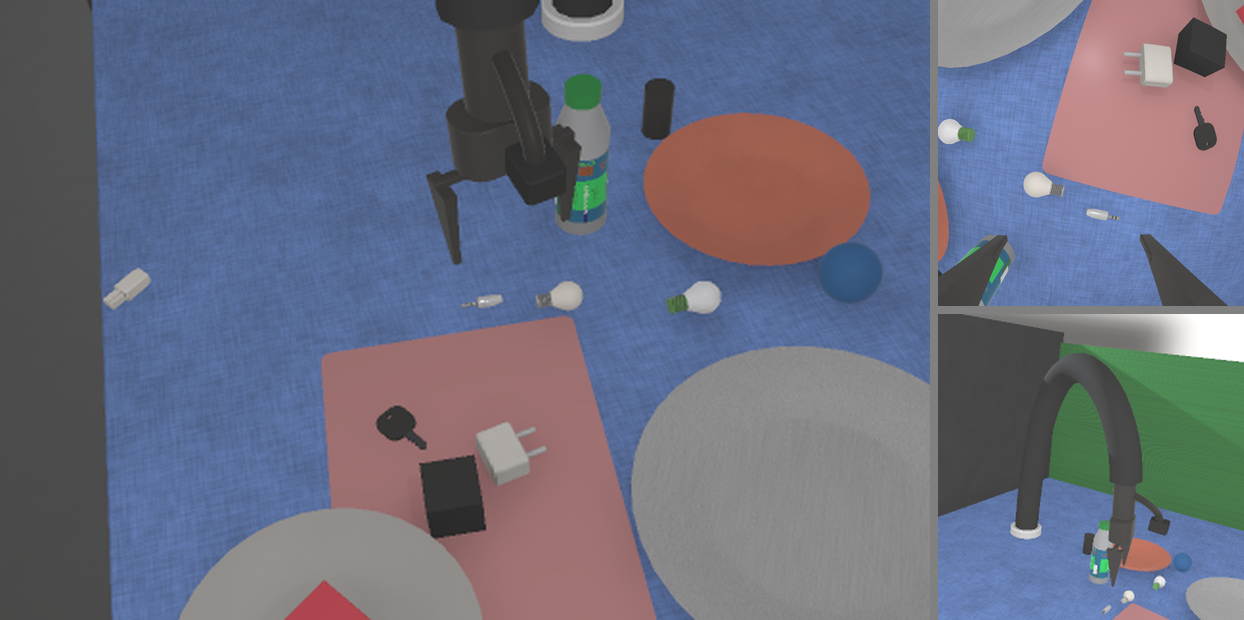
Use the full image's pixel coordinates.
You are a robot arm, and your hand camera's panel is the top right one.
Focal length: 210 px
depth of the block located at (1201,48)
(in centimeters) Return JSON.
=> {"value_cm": 15.2}
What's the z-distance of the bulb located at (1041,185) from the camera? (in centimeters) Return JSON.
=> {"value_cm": 17.9}
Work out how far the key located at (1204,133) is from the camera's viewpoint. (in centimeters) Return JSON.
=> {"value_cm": 19.6}
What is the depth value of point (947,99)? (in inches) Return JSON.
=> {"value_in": 7.6}
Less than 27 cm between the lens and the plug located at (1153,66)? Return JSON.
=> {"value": true}
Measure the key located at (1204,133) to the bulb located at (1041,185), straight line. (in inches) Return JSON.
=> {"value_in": 6.8}
